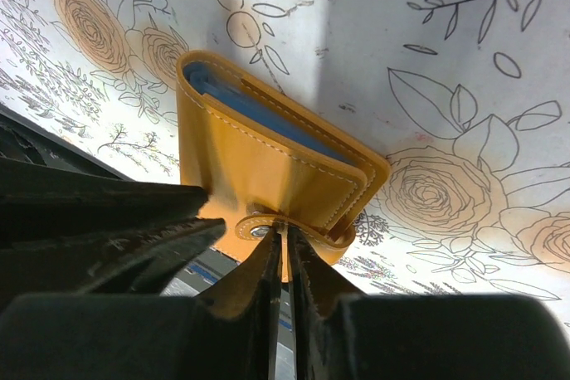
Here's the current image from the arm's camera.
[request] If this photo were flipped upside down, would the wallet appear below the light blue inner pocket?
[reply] no
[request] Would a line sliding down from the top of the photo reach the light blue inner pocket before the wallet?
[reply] yes
